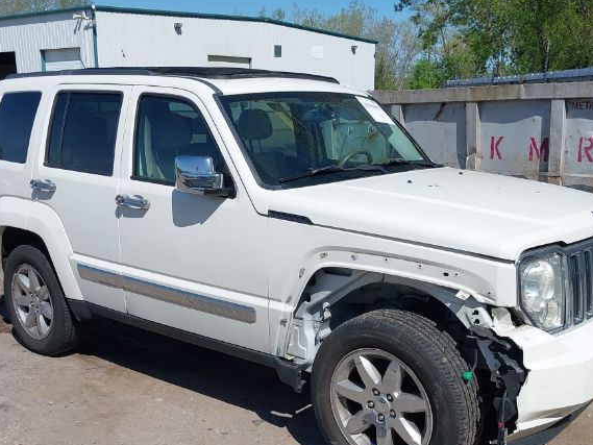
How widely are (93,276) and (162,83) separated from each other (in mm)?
1368

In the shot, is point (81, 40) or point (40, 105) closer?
point (40, 105)

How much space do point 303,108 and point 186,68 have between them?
44.9 inches

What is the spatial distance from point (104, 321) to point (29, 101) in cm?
197

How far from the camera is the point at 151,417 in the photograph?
4.67 m

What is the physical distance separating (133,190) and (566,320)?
2.66 metres

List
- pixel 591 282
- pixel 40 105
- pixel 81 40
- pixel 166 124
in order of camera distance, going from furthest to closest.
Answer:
1. pixel 81 40
2. pixel 40 105
3. pixel 166 124
4. pixel 591 282

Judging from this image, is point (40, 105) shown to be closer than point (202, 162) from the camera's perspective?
No

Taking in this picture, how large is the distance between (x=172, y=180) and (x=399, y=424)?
1999 mm

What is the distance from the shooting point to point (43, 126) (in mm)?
5555

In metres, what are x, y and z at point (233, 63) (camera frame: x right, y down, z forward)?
(-2.80, -7.15, 34.91)

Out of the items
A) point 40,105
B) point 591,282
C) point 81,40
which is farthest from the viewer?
point 81,40

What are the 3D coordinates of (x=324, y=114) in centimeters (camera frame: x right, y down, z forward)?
(18, -69, 494)

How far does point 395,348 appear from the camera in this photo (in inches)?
139

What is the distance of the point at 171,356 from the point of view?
5822mm

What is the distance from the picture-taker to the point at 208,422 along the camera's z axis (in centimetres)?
458

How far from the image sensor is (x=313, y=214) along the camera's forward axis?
12.7ft

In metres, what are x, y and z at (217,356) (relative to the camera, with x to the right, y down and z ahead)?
(-0.60, 1.02, 5.78)

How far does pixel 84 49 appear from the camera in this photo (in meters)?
31.4

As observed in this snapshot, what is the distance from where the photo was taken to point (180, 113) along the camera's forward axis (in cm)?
466

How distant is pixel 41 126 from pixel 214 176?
80.0 inches

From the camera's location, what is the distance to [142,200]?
468cm

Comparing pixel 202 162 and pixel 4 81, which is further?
pixel 4 81
